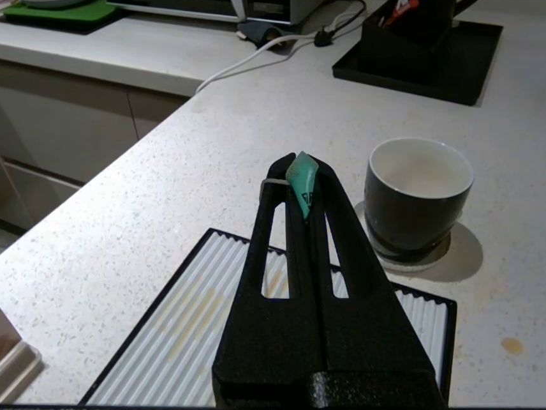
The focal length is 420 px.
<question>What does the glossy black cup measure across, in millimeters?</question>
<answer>Approximately 82 millimetres</answer>
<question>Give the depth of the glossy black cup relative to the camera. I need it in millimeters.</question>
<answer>Approximately 409 millimetres</answer>
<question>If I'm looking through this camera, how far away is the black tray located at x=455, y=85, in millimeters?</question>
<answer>Approximately 681 millimetres</answer>
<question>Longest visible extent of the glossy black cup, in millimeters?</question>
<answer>Approximately 121 millimetres</answer>
